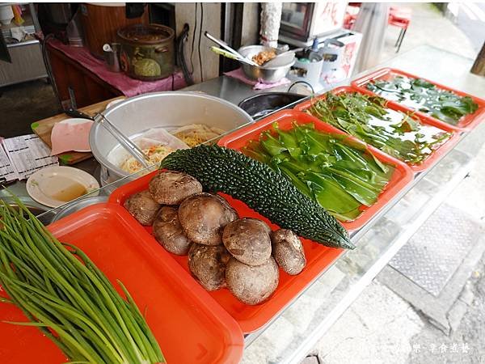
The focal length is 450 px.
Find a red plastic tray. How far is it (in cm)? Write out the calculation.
Position in the image: (224, 294)
Endpoints: (111, 196), (298, 293)
Span in pixels = sqrt((298 - 111)^2 + (293 - 196)^2) = 211 px
Actual span ≈ 32.4 cm
Distance from the camera = focal length * actual span / span in pixels = 450 * 32.4 / 211 = 69.1 cm
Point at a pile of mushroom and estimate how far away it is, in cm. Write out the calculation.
Position in the image: (217, 237)
Endpoints: (136, 193), (294, 274)
Span in pixels = sqrt((294 - 136)^2 + (274 - 193)^2) = 178 px
Actual span ≈ 27.1 cm
Distance from the camera = focal length * actual span / span in pixels = 450 * 27.1 / 178 = 68.5 cm
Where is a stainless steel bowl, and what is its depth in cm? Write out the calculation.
Position in the image: (160, 117)
Endpoints: (89, 141), (239, 107)
Span in pixels = sqrt((239 - 89)^2 + (141 - 107)^2) = 154 px
Actual span ≈ 39.1 cm
Distance from the camera = focal length * actual span / span in pixels = 450 * 39.1 / 154 = 114.3 cm
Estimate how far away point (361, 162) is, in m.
0.928
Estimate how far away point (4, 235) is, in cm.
65.2
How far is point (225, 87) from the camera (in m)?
1.496
